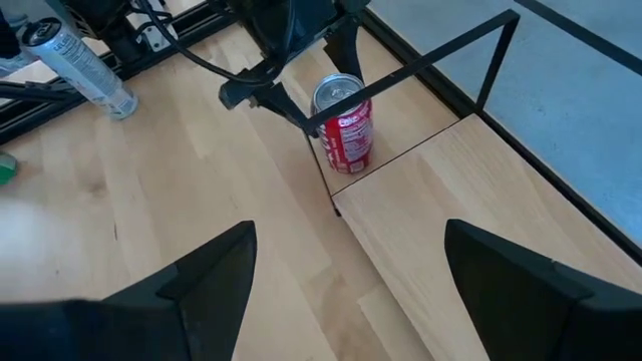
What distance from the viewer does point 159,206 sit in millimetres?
453

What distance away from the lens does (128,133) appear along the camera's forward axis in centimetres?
52.9

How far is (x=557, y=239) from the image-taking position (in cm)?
30.6

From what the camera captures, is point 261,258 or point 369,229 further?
point 261,258

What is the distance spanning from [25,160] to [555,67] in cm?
176.8

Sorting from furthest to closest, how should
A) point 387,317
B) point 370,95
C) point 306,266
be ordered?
point 306,266
point 387,317
point 370,95

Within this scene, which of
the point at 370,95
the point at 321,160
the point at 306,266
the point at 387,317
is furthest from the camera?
the point at 321,160

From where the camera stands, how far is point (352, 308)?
351 mm

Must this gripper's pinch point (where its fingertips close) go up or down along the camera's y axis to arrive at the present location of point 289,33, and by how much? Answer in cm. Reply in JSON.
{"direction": "up", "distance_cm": 15.5}

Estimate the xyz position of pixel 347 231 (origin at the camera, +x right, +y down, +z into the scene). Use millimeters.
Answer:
(30, 59, 391)

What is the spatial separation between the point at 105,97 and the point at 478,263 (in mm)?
579

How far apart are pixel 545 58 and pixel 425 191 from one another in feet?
4.814

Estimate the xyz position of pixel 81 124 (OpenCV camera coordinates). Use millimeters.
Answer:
(-418, -99, 560)

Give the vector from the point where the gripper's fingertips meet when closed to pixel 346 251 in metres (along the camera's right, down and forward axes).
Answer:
(0.017, 0.062, 0.271)

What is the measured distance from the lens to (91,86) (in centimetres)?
47.5

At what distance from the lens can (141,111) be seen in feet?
1.793

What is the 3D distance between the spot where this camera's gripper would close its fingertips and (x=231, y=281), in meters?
0.044

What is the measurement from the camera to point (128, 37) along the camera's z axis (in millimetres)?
547

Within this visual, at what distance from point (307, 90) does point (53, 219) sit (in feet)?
1.387

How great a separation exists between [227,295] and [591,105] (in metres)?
1.644

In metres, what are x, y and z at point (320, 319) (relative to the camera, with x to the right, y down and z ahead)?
(-0.003, 0.149, 0.352)

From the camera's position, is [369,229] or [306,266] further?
[306,266]

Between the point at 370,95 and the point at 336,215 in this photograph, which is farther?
the point at 336,215

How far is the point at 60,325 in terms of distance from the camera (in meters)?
0.035

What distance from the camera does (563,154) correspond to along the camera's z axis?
121.1cm

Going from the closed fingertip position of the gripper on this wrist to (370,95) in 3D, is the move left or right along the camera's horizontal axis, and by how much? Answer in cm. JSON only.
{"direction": "right", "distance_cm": 2.6}

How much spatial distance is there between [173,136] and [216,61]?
6.33 inches
